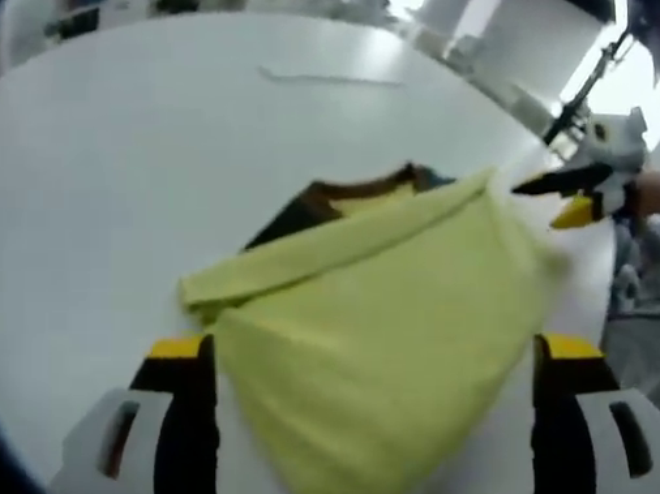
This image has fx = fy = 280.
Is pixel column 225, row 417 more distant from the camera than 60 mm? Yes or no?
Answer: Yes
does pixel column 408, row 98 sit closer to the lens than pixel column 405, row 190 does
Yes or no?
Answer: No
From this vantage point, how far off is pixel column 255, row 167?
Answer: 242 mm
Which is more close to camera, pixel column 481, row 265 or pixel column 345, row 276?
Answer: Pixel column 345, row 276
